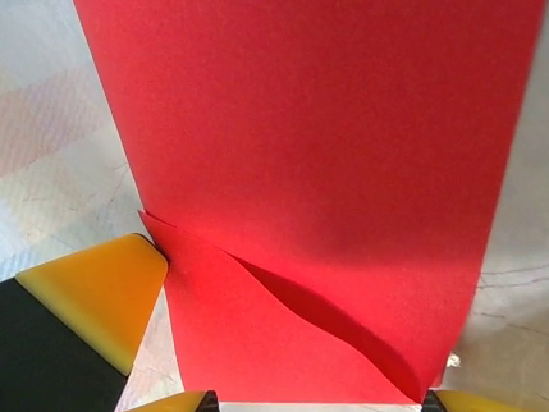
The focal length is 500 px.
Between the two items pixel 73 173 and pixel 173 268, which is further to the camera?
pixel 73 173

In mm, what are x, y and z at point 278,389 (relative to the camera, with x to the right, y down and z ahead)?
(1, 54, 146)

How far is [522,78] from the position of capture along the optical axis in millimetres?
56

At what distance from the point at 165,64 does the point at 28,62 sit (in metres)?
0.073

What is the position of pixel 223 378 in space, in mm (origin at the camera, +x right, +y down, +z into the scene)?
(-17, 59, 171)

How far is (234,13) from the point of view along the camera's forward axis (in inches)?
3.18

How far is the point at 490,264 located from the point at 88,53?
0.102 m

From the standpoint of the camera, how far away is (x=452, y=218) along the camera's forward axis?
0.237 ft

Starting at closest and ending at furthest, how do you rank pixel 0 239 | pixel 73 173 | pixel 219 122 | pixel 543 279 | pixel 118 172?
pixel 543 279, pixel 219 122, pixel 118 172, pixel 73 173, pixel 0 239

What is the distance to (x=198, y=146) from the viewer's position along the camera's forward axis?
108 mm

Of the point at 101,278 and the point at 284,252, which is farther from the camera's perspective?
the point at 101,278

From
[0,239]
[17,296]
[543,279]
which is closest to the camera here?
[543,279]

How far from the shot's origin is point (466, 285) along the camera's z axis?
77 mm

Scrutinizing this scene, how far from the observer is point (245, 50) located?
83 millimetres

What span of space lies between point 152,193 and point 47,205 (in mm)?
104

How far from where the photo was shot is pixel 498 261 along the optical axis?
0.071m

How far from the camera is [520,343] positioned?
0.075m

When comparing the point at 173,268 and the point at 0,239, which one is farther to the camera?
the point at 0,239

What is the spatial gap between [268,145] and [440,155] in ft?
0.111

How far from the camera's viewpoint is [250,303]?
0.429 feet

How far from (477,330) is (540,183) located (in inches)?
1.22

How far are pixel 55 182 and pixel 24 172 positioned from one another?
1.20 inches

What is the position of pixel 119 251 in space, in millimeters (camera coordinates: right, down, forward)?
(-42, 13, 141)
